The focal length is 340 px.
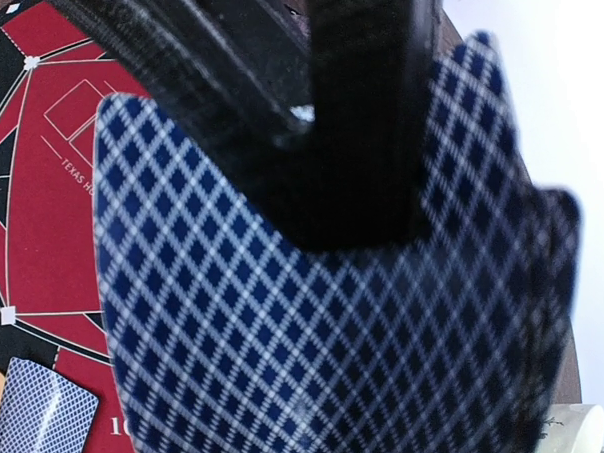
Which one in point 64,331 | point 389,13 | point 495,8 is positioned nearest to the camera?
point 389,13

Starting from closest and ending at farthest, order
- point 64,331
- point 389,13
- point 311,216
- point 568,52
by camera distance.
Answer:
1. point 389,13
2. point 311,216
3. point 64,331
4. point 568,52

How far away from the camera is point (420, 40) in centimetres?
3.4

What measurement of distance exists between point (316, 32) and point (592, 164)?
511 mm

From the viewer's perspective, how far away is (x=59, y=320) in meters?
0.185

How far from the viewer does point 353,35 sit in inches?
1.35

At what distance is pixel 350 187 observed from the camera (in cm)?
4.8

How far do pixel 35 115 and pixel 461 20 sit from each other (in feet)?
1.937

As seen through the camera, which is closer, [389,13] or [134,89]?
[389,13]

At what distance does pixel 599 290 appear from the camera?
1.218ft

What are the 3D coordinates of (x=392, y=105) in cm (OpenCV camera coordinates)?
(1.1, -1.5, 3.9)

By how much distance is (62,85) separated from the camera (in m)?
0.213

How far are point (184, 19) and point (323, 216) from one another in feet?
0.118

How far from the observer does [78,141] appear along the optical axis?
213mm

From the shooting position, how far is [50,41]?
0.698 ft

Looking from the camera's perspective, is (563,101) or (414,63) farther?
(563,101)

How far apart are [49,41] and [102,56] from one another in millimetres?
60

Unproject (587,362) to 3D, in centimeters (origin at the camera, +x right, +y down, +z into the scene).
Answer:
(48.0, 23.2, 39.9)

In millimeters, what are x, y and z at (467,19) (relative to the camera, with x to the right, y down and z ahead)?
(267, -338, 437)

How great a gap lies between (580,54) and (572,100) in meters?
0.068

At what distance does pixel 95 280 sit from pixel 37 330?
0.191ft

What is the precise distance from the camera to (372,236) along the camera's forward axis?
5.2 cm

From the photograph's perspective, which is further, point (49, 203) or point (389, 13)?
point (49, 203)
